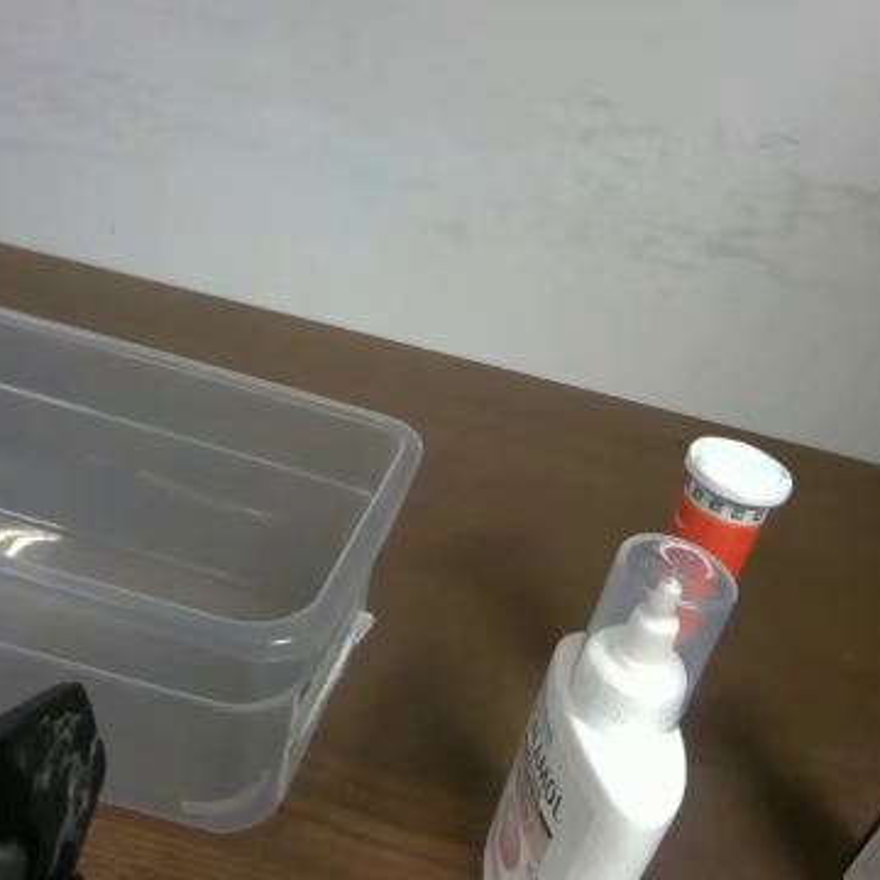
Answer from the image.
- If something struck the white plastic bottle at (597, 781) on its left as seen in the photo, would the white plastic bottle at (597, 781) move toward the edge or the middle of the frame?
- The edge.
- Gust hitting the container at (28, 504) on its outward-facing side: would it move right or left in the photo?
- Right.
